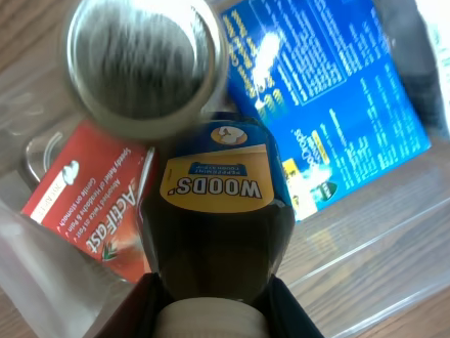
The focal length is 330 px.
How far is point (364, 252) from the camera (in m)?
0.23
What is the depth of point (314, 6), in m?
0.15
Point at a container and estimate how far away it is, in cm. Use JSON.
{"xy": [439, 219], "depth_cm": 22.4}
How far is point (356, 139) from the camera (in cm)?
16.2
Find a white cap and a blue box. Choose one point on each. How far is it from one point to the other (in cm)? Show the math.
White cap: at (212, 327), depth ≈ 6.8 cm
Blue box: at (314, 79), depth ≈ 15.3 cm
Difference across the image ≈ 8.9 cm
Depth difference = 15.3 − 6.8 = 8.5 cm
Total distance = √(difference across the image² + depth difference²) = √(8.9² + 8.5²) = 12.3 cm
